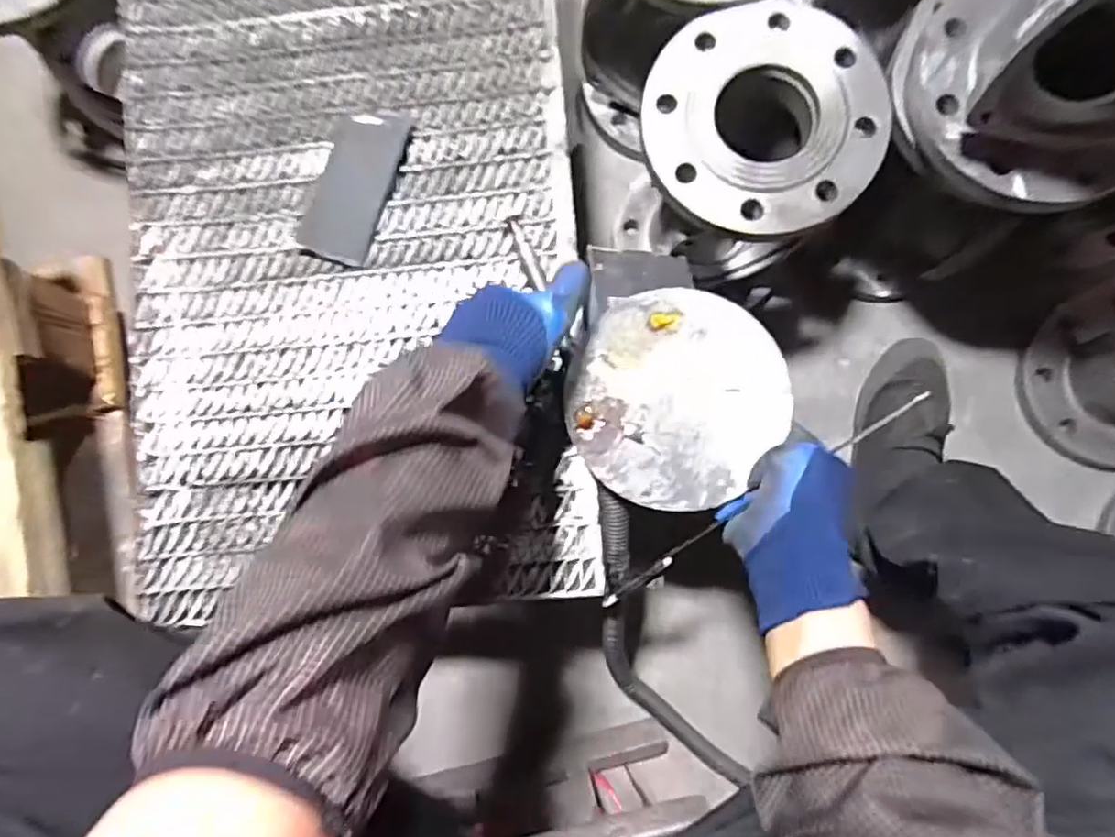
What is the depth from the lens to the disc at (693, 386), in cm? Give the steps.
Edges: (566, 399), (792, 399)
Physical size across the line of sight ~ 17.3 cm
Apparent size = 792 - 566 = 226 px
Focal length ~ 620 px
Distance = focal length * physical size / apparent size = 620 * 17.3 / 226 = 47.5 cm
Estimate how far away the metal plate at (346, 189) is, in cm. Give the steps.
Edges: (385, 111), (327, 262)
Physical size across the line of sight ~ 13.9 cm
Apparent size = sqrt((385 - 327)**2 + (262 - 111)**2) = 162 px
Distance = focal length * physical size / apparent size = 620 * 13.9 / 162 = 53.2 cm
